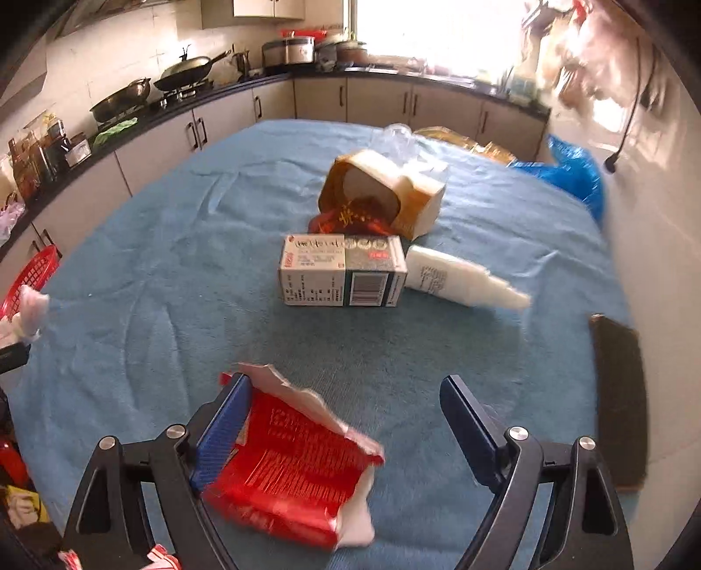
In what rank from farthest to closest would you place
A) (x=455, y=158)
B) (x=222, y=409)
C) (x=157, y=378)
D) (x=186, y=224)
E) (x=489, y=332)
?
(x=455, y=158) → (x=186, y=224) → (x=489, y=332) → (x=157, y=378) → (x=222, y=409)

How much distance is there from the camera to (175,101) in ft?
2.471

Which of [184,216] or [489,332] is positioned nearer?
[489,332]

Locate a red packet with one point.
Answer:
[351,219]

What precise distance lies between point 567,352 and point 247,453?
0.228 m

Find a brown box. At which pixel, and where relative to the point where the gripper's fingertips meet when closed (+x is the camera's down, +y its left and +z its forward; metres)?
[386, 193], offset (-0.118, -0.030, 0.060)

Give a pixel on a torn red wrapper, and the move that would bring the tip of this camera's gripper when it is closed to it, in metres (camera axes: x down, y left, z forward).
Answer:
(294, 474), offset (0.041, 0.024, -0.027)

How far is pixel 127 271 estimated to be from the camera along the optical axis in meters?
0.202

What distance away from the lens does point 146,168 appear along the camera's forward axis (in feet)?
2.360

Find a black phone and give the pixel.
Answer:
(620, 395)

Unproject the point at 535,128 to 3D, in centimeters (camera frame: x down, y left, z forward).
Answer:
(-86.1, -94.0, 86.3)

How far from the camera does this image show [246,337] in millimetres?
165

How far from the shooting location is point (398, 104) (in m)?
1.114

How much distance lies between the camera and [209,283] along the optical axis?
0.193m

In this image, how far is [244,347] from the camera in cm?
16.0

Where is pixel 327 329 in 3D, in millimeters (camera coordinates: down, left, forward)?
(17, 11, 170)

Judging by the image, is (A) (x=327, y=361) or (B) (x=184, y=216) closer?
(A) (x=327, y=361)

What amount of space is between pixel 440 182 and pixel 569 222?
0.248 metres

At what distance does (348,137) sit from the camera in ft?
1.292

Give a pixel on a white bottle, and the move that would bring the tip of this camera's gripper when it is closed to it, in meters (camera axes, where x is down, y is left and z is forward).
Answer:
[460,281], offset (-0.051, -0.076, 0.038)

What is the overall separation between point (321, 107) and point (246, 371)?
166.8 cm

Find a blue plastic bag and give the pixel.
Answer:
(570, 176)

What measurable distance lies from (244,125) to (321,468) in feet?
4.806
